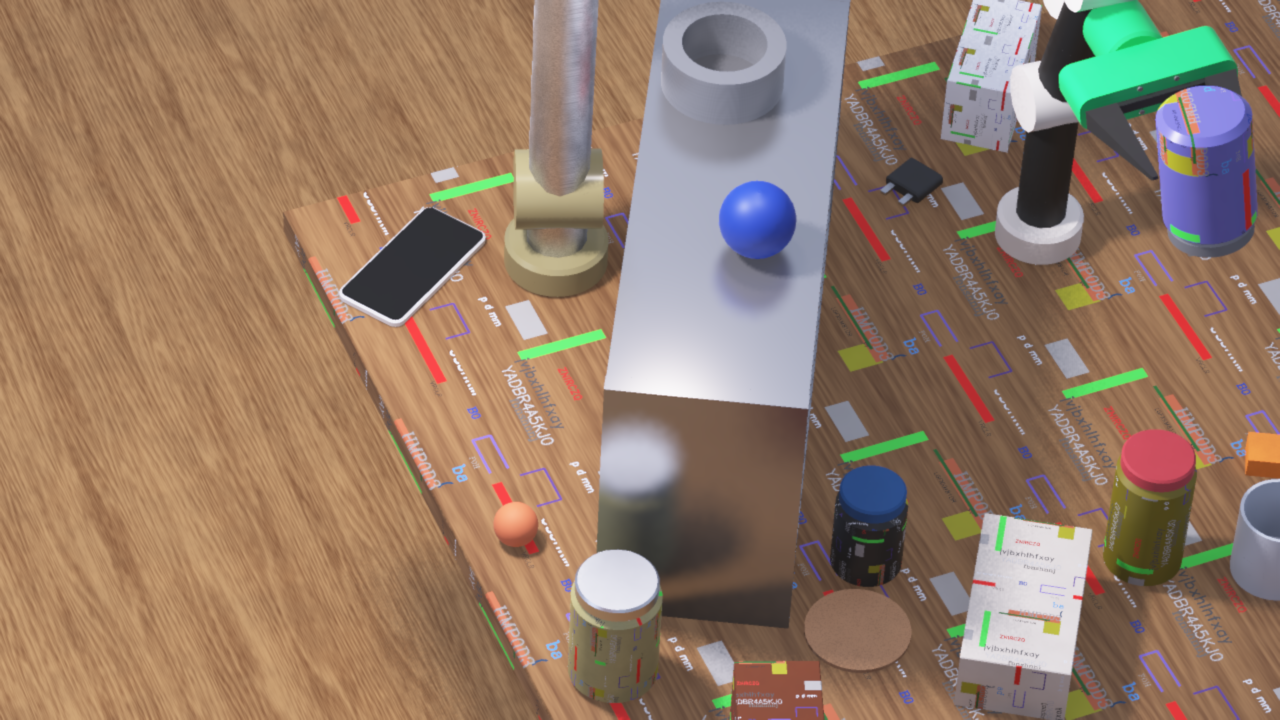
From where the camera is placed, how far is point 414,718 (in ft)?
17.030

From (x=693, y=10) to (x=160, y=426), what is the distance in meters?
1.369

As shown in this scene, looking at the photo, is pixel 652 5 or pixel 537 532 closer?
pixel 537 532

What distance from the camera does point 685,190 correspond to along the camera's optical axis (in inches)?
165.80

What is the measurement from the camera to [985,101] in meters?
4.628

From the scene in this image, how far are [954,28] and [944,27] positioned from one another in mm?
12

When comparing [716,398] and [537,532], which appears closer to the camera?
[716,398]

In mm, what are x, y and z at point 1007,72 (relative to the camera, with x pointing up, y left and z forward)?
(275, -352, 4632)

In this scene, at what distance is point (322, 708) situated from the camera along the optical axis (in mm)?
5196

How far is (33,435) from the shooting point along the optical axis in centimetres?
546.0

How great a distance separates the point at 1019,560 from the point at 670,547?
1.008ft

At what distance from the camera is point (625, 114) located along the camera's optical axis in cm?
586.8

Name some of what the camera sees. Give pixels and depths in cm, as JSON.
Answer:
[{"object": "coaster", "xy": [857, 630], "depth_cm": 422.8}]

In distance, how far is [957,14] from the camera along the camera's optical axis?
601.8 cm

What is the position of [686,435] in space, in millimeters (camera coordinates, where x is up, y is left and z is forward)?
(-64, -39, 4070)

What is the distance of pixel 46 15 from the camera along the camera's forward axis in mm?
5955

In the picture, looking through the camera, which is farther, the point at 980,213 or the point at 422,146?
the point at 422,146

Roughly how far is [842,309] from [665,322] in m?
0.445
